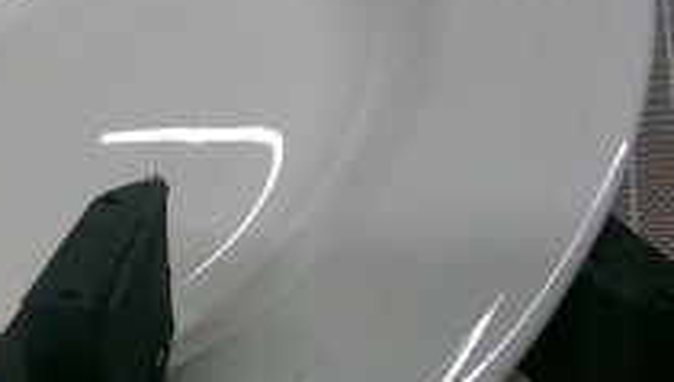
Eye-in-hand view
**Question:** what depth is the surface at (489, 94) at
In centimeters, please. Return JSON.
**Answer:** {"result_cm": 8.8}

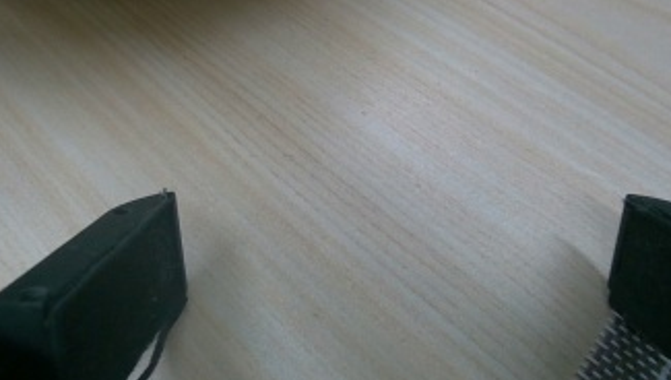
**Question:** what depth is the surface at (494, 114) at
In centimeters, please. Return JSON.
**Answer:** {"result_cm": 11.6}

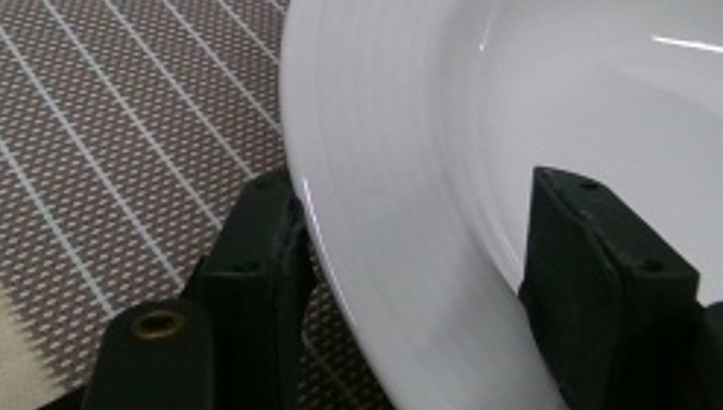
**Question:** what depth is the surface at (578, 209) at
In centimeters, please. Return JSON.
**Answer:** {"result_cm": 8.3}

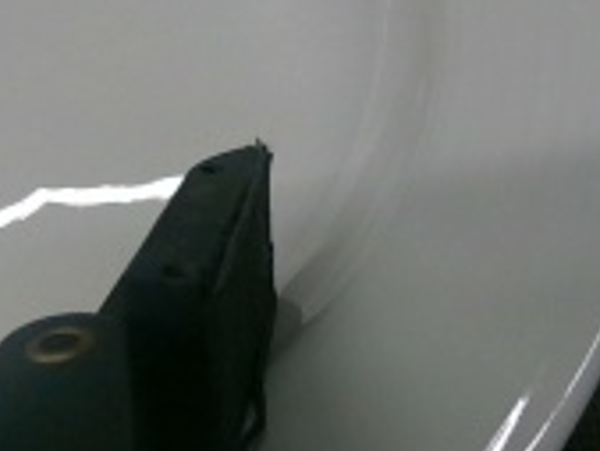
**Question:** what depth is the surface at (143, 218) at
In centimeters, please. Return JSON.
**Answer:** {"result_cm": 12.3}

